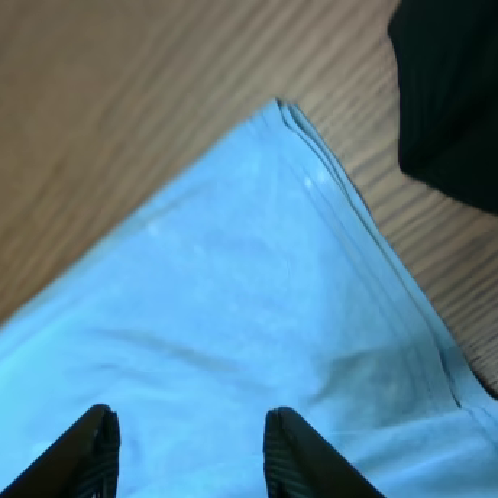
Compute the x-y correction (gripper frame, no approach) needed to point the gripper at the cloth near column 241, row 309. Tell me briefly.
It's 2.8cm right and 6.4cm down in the gripper's frame.
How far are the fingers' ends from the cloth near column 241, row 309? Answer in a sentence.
The distance separating the cloth near column 241, row 309 from the fingertips is 17.1cm.
